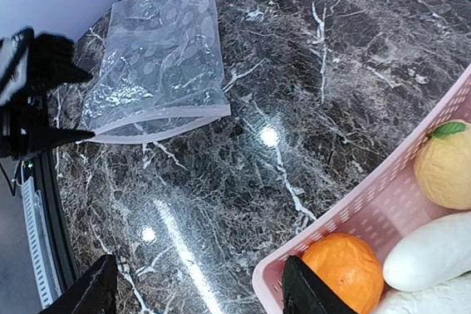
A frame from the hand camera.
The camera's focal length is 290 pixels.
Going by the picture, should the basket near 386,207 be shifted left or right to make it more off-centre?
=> right
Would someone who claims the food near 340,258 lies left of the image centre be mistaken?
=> yes
